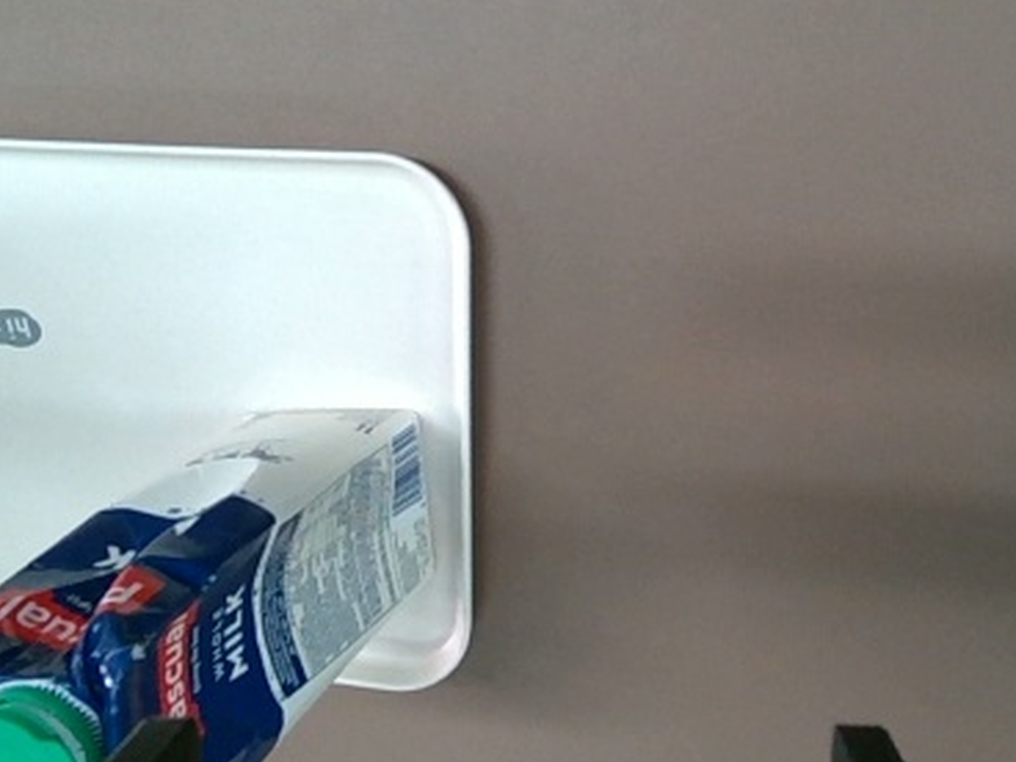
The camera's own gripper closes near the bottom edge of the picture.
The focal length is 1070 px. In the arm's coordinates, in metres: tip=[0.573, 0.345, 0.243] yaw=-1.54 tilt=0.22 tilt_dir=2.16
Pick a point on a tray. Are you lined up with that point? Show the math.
Tray: at (122, 307)
Spot straight below the gripper: (687, 373)
Offset right in the image ≈ -0.231 m
Offset up in the image ≈ 0.019 m
Image right, in the arm's axes = (cos(yaw), sin(yaw)) = (cos(-1.54), sin(-1.54)) = (0.031, -1.000)
Image up, in the arm's axes = (-sin(yaw), cos(yaw)) = (1.000, 0.031)
Move = offset right × image right + offset up × image up = -0.231 × (0.031, -1.000) + 0.019 × (1.000, 0.031) = (0.012, 0.232) m
New position = tip + move = (0.573, 0.345) + (0.012, 0.232) = (0.585, 0.577) m
Distance to move = √(0.012² + 0.232²) = 0.232 m
Lined up (within 0.02 m)? 0.232 ≥ 0.02, so no
